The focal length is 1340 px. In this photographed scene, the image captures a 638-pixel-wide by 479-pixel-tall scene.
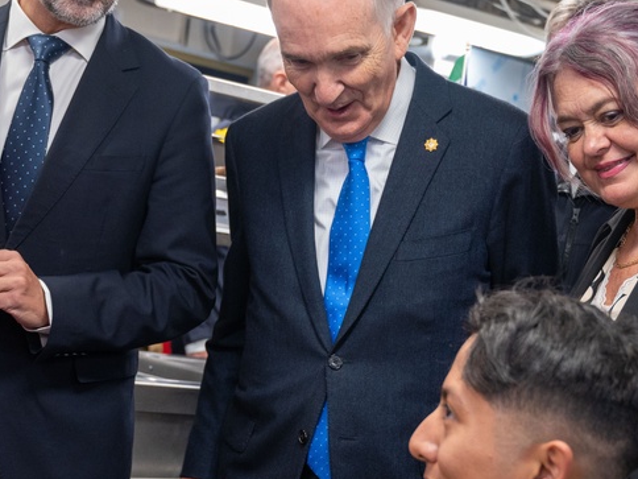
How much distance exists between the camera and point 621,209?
2530 mm

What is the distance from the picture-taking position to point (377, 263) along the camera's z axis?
236 centimetres

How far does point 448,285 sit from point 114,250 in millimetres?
623

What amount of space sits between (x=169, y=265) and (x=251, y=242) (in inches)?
6.3

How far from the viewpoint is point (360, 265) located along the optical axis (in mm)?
2384

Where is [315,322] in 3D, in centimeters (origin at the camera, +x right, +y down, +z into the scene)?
(-1, 15, 237)

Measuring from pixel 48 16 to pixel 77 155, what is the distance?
0.30 metres

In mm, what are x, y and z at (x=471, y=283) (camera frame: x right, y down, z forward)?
(265, 77, 2391)

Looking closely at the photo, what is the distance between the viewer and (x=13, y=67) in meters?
2.56

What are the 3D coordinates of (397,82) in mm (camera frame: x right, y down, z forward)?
(143, -289, 2527)

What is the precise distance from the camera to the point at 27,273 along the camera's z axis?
7.37ft

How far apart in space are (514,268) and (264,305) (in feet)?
1.49

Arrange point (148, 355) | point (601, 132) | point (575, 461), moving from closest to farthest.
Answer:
point (575, 461) < point (601, 132) < point (148, 355)

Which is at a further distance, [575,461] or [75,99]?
[75,99]

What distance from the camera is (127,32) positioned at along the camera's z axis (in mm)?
2650

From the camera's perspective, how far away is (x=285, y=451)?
2354 millimetres

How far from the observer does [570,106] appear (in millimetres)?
2348

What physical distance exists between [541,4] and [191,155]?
622 centimetres

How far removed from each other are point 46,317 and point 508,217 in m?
0.84

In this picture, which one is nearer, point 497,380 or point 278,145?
point 497,380

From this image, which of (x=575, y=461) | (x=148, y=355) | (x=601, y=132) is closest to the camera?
(x=575, y=461)

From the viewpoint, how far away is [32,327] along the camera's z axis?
7.52ft

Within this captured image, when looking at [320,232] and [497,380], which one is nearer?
[497,380]
